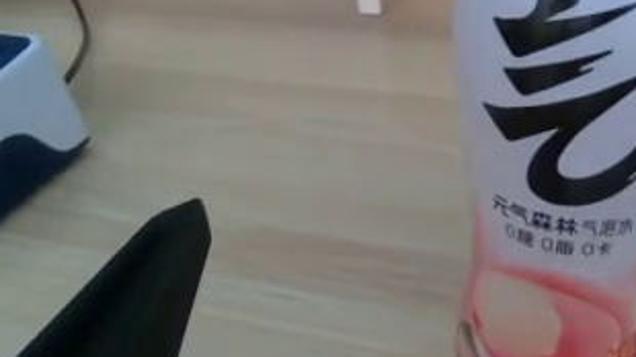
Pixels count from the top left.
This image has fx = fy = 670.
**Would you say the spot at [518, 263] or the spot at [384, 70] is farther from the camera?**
the spot at [384, 70]

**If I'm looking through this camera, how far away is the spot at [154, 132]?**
~42.7 cm

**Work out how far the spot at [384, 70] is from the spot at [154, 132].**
~14.7 cm

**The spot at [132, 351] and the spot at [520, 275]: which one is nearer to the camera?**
the spot at [132, 351]

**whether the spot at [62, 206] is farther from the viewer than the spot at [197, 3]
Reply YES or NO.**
NO

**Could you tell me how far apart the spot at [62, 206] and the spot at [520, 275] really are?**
~28.0 cm

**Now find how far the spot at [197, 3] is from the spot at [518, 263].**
~46.8 cm

